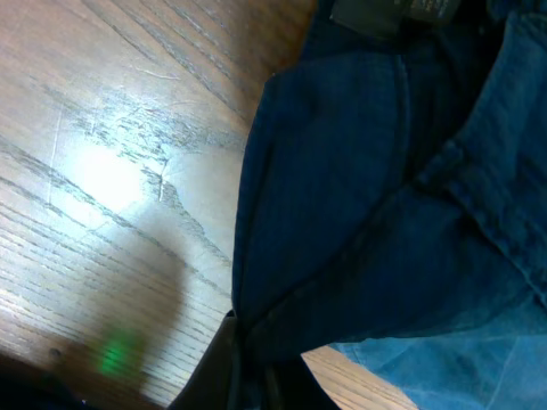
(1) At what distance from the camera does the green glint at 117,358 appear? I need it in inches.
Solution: 8.6 inches.
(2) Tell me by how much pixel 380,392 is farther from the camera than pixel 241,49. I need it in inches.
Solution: 3.8 inches.
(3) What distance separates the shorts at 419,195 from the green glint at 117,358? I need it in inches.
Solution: 7.6 inches.
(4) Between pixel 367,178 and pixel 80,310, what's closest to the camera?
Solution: Pixel 367,178.
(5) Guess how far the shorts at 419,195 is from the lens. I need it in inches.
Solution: 6.2 inches.
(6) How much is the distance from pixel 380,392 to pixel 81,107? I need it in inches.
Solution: 10.1 inches.
